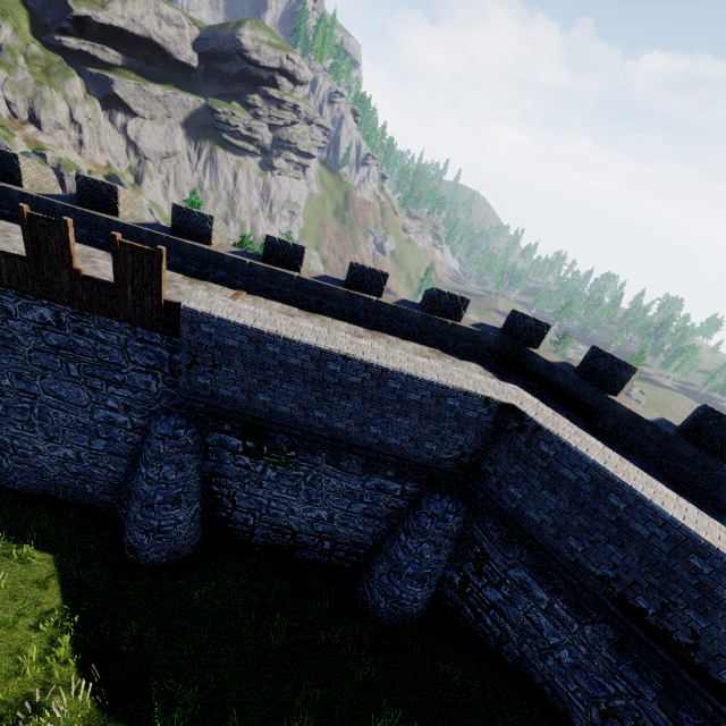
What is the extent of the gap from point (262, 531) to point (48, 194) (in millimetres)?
13123

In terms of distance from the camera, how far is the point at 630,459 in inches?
398

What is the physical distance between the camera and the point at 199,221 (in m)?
11.5

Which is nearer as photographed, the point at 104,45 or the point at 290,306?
the point at 290,306

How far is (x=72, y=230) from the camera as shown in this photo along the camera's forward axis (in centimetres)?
811

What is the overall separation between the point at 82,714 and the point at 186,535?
4171 mm

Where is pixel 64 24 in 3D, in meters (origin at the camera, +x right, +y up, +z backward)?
(-51.05, 57.83, -62.00)

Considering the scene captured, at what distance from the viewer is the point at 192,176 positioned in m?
77.6

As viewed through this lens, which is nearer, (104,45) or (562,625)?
(562,625)

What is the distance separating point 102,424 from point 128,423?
2.84ft

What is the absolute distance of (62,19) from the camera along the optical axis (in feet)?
203

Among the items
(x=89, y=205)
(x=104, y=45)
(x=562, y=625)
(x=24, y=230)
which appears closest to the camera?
(x=24, y=230)

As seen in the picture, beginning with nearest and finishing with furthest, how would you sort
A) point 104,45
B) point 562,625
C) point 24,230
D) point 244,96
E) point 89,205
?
point 24,230 → point 562,625 → point 89,205 → point 104,45 → point 244,96

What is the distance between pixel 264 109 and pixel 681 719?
100 meters

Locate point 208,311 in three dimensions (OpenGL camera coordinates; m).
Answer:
(-3.55, 1.18, -8.33)

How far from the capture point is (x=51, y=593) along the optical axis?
10.2 metres

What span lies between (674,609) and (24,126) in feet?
288

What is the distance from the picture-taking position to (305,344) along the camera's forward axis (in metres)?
8.47

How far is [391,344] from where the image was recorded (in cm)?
1202

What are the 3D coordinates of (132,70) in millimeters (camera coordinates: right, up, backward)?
(-44516, 56328, -70000)

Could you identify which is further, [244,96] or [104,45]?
[244,96]

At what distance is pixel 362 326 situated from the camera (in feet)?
41.2

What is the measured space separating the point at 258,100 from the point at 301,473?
92.1 m
